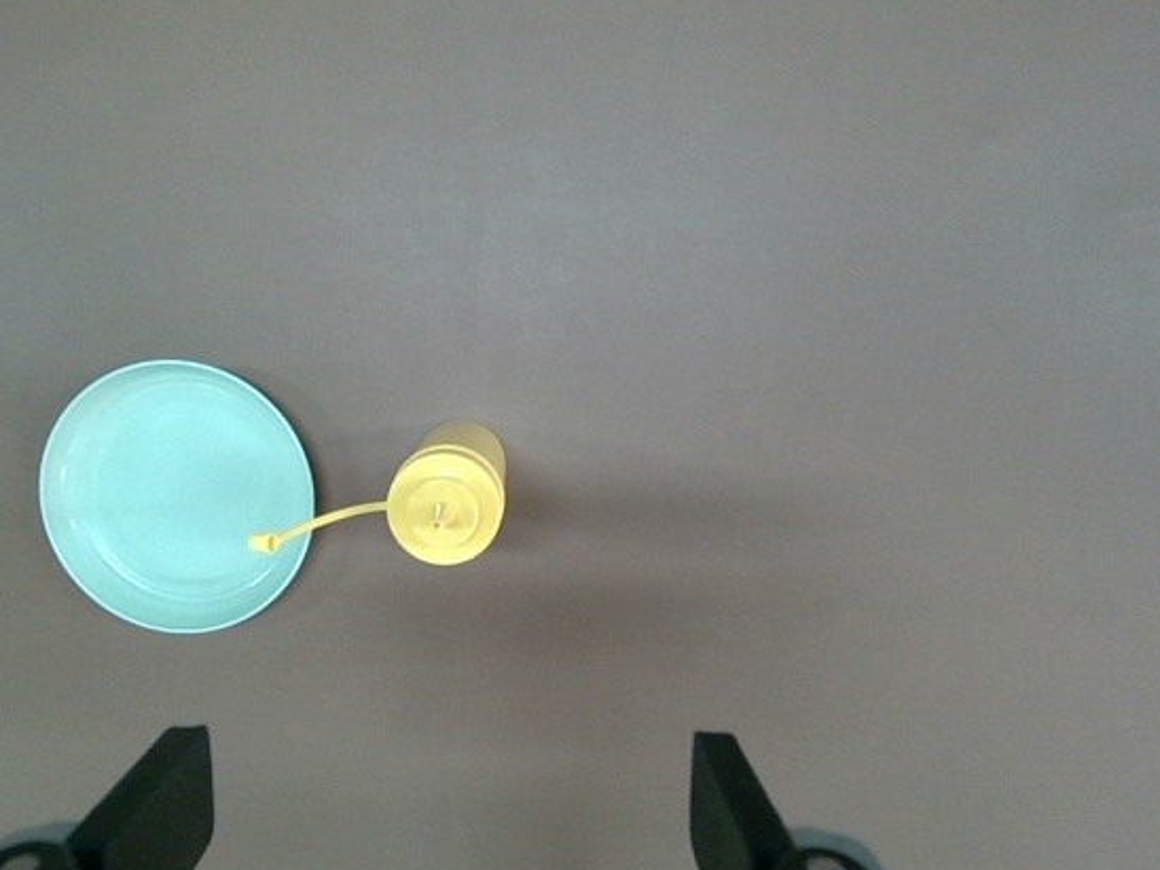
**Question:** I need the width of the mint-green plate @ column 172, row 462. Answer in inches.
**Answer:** 7.7 in

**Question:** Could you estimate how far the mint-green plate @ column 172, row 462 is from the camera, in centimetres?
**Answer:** 59.6 cm

